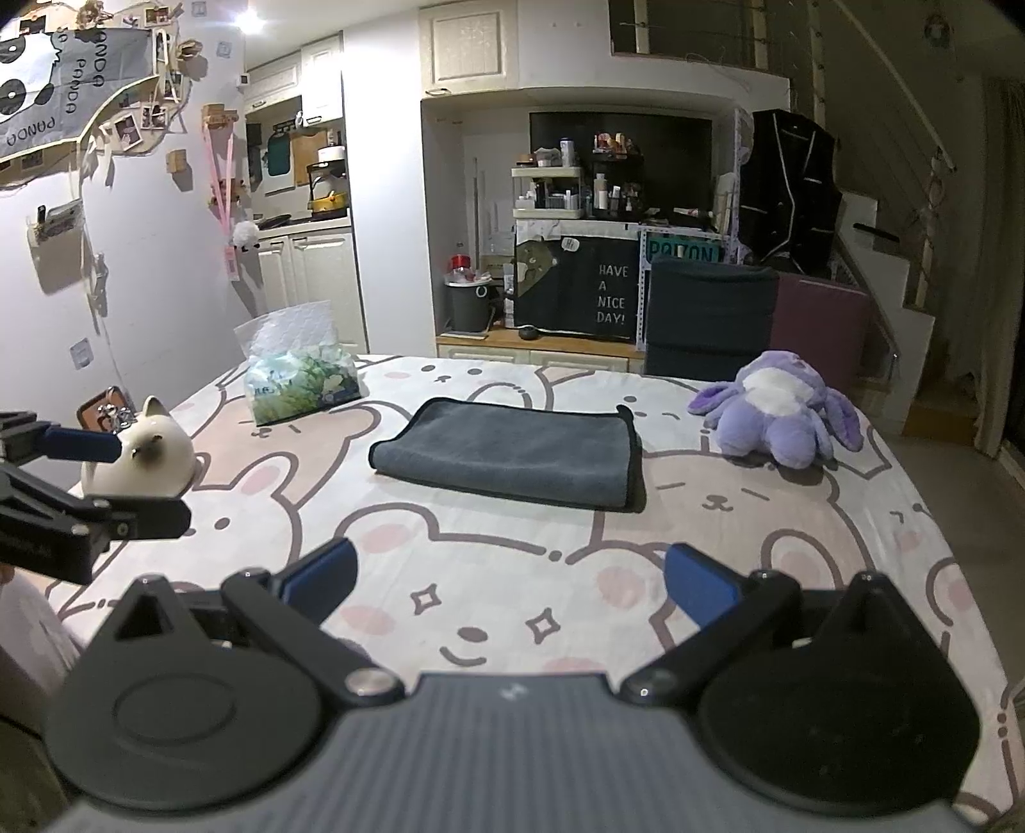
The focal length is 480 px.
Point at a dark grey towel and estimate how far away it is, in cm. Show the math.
Pixel: (471, 446)
Edge pixels: (372, 446), (639, 459)
Apparent size = √((639 − 372)² + (459 − 446)²) = 267 px
True size ≈ 31.3 cm
Distance = focal length × true size / apparent size = 480 × 31.3 / 267 = 56.3 cm
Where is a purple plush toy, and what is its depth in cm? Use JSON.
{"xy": [777, 403], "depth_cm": 53.8}
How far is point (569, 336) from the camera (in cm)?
237.5
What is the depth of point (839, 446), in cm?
56.5
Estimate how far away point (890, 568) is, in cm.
36.7
